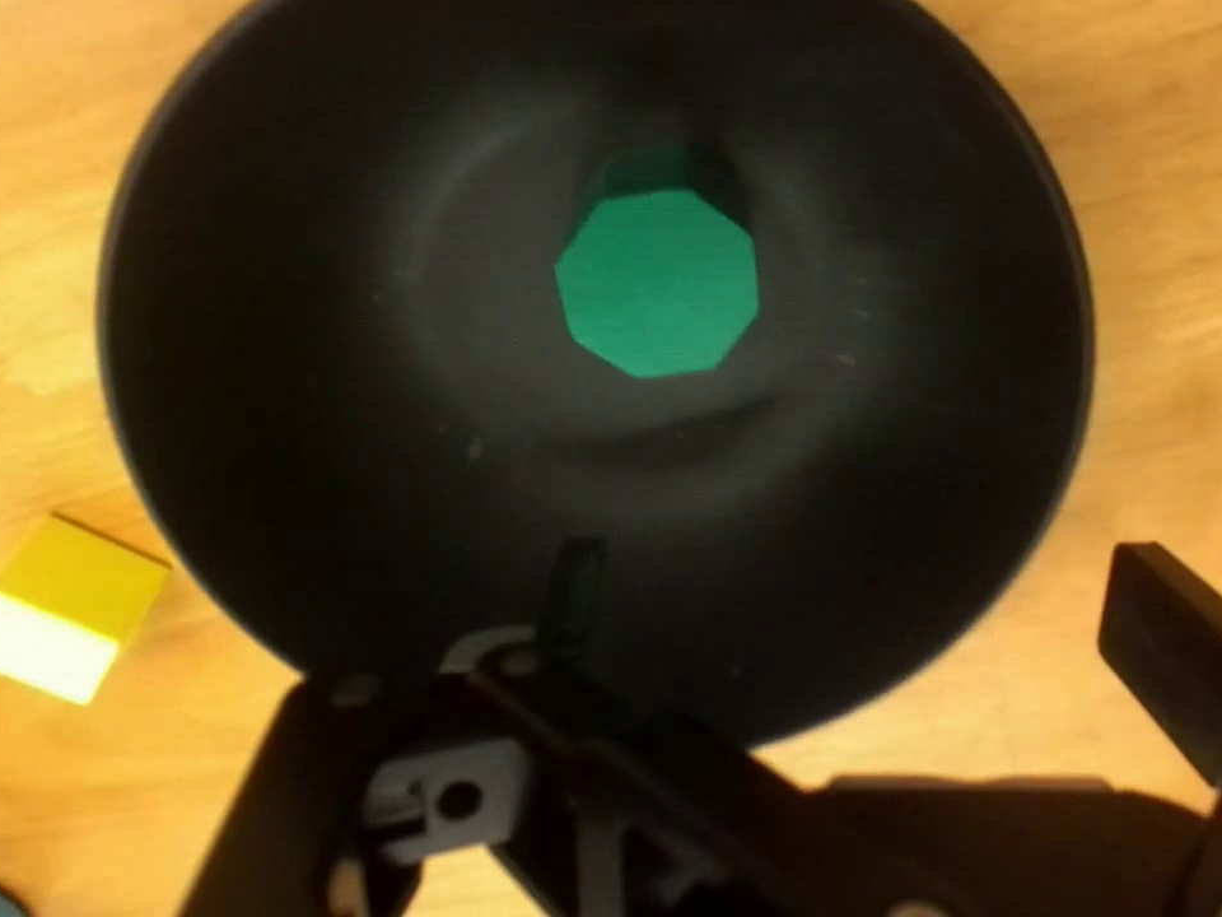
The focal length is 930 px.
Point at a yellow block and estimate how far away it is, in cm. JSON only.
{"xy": [54, 619], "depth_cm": 24.4}
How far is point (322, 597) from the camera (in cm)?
20.7
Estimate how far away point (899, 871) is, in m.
0.074
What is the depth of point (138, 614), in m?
0.258
